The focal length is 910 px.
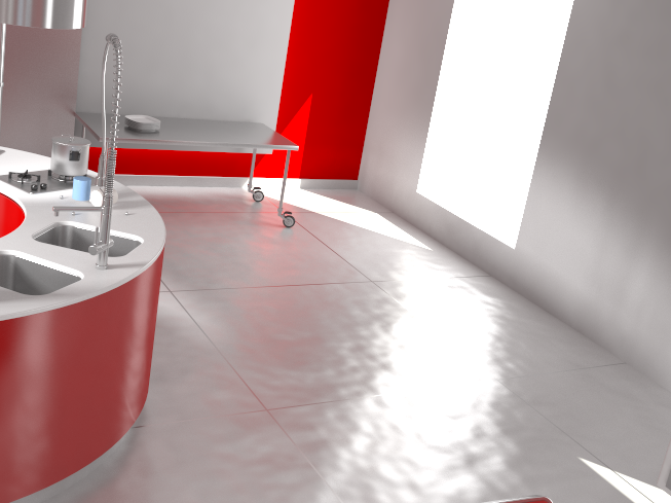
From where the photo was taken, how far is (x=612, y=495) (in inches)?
172

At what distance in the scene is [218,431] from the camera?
440 cm

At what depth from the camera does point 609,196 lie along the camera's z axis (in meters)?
6.02

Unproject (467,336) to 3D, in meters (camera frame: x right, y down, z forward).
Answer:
(0.86, 0.56, 5.92)

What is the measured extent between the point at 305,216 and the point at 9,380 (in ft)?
15.1

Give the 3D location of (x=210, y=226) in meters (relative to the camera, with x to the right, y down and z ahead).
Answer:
(-0.97, -0.19, 7.16)

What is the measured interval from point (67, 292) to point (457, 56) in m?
5.01

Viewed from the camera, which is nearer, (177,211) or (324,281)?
(324,281)

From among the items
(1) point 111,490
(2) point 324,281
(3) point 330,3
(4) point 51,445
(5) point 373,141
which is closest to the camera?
(4) point 51,445

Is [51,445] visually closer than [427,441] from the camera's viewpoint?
Yes

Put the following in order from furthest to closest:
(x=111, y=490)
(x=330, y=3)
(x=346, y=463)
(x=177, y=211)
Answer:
(x=330, y=3), (x=177, y=211), (x=346, y=463), (x=111, y=490)

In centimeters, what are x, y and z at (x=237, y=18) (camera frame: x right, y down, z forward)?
(-78, -188, 740)

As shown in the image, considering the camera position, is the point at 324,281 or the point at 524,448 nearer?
the point at 524,448

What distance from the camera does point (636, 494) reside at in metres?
4.42

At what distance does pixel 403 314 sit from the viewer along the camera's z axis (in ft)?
20.1

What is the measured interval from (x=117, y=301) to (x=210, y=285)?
7.77 feet

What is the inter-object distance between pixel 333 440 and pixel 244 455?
469 mm

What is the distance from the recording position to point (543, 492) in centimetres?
431

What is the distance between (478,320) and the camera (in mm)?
6221

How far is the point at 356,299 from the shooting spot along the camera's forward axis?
622 cm

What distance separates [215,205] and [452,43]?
241 cm

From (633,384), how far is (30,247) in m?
3.70

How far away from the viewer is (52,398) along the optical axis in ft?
11.6
